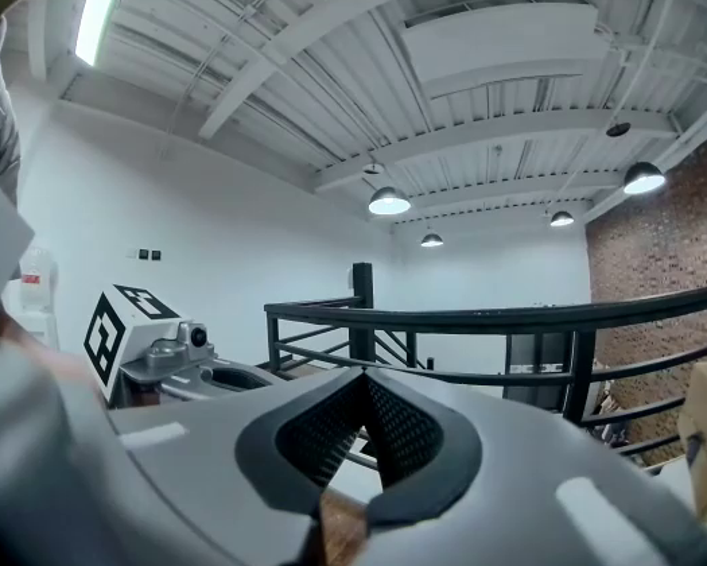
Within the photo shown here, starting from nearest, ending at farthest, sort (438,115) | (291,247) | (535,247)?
(438,115)
(291,247)
(535,247)

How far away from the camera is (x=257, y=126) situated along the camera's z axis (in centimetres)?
196.2

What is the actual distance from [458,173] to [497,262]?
2.865m

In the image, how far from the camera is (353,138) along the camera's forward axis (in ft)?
7.581

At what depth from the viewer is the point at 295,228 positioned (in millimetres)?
2944

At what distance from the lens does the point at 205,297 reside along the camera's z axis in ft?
6.358

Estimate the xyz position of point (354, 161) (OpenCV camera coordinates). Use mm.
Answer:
(1, -1813, 2725)

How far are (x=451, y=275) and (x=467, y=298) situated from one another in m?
0.770

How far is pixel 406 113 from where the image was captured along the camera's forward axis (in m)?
1.846

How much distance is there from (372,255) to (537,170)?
13.053 feet

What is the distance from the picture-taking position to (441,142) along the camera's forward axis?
2.024 m

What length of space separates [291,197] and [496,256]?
16.678ft

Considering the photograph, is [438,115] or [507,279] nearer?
[438,115]

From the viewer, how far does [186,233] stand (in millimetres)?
1743

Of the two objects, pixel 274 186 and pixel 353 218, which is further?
pixel 353 218

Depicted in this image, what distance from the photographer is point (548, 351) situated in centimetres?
401.7

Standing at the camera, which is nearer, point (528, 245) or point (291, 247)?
point (291, 247)

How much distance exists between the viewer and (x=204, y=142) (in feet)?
5.571

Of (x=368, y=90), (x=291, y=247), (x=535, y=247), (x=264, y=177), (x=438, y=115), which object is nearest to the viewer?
(x=368, y=90)

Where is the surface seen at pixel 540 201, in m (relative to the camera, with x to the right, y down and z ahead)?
(4.806, -2.026, 3.766)

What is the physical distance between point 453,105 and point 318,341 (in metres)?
3.736

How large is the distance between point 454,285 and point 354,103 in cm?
489.2

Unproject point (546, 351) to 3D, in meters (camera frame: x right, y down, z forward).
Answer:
(5.119, 1.962, 4.056)
